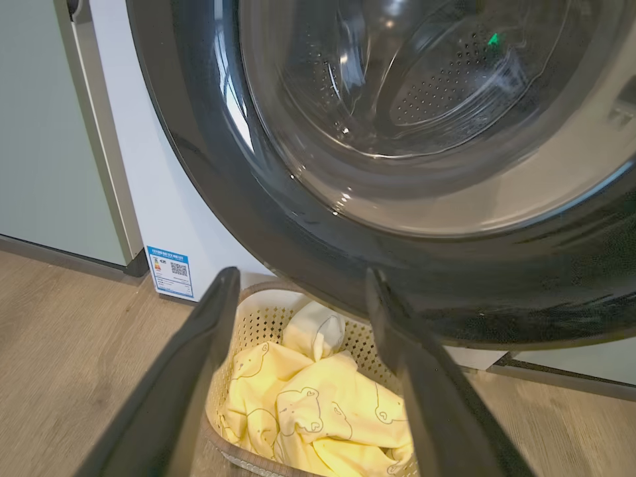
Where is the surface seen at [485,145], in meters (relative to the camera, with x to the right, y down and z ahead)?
(0.166, -0.092, 0.323)

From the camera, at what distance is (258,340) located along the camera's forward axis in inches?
18.68

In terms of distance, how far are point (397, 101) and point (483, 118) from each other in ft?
0.267

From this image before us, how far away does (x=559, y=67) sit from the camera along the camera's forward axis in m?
0.266

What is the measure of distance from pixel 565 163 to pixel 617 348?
0.347 meters

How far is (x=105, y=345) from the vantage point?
0.519 m

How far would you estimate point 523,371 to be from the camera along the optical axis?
0.577m

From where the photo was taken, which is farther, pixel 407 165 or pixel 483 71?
pixel 407 165

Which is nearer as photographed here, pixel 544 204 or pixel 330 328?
pixel 544 204

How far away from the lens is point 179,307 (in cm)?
59.1

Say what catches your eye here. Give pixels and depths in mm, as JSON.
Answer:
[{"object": "clothes", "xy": [319, 404], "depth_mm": 369}, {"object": "blue sticker", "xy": [168, 272], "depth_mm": 519}]

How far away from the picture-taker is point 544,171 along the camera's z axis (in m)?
0.325

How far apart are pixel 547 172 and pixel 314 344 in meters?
0.325

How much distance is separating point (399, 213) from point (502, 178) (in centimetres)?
11.0

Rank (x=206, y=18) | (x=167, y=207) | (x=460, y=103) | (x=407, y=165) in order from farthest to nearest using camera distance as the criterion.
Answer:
(x=167, y=207), (x=407, y=165), (x=460, y=103), (x=206, y=18)

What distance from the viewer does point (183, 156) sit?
12.46 inches

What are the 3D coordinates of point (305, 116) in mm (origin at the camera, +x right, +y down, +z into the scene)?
(-13, -123, 326)

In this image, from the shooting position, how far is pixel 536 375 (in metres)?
0.595
